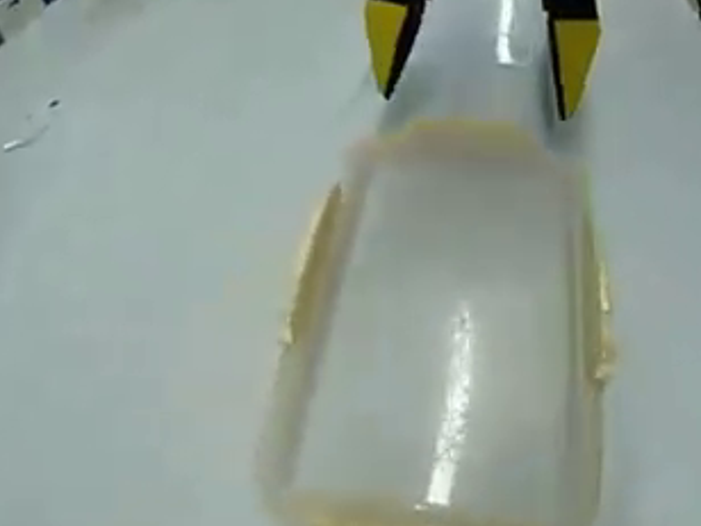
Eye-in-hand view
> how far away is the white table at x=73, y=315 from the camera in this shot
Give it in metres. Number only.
0.213
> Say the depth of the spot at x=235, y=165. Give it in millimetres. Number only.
253
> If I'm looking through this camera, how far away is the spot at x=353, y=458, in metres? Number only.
0.148
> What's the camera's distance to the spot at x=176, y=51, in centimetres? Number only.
38.2
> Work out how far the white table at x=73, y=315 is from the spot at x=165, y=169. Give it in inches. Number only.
3.9
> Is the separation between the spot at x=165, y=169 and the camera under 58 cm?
Yes
